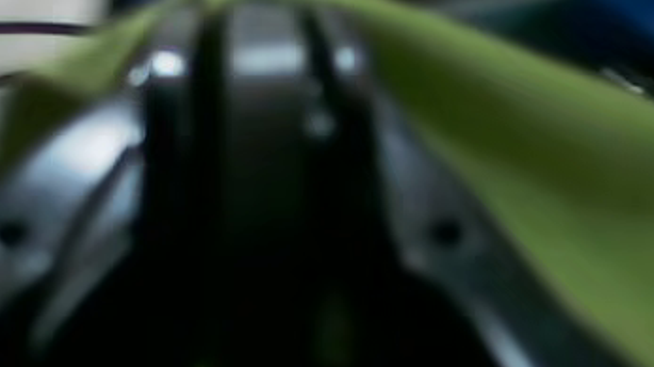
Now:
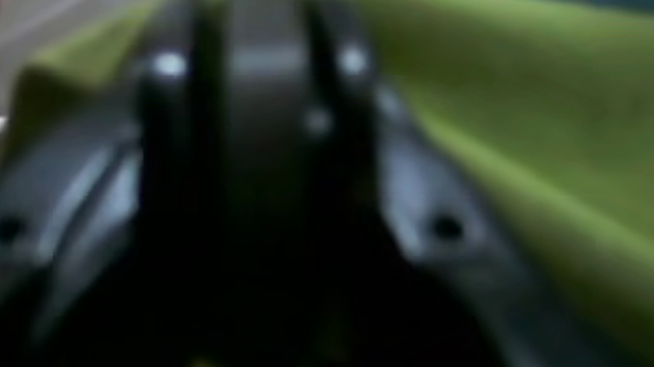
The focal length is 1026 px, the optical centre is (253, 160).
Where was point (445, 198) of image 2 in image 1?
on the gripper
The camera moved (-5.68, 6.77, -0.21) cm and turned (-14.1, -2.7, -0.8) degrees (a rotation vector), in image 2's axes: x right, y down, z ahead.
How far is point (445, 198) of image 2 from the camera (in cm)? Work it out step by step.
Match in image 1: it moves with the camera, so can't triangulate
Depth by eye ≈ 9.0 cm
